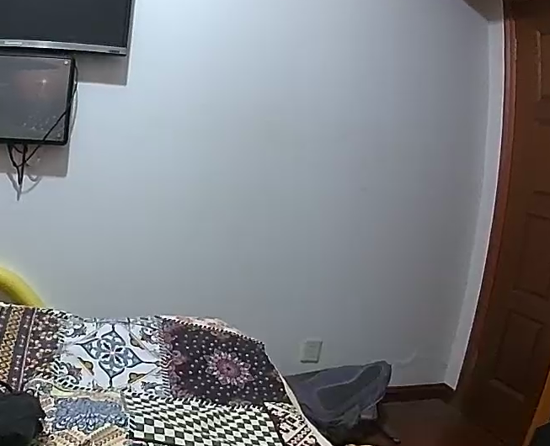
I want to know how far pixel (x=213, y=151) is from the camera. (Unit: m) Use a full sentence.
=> The camera depth at pixel (x=213, y=151) is 1.78 m.
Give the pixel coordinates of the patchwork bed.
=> (x=173, y=363)
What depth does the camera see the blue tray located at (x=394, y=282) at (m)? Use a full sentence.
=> I can't find the blue tray in this picture.
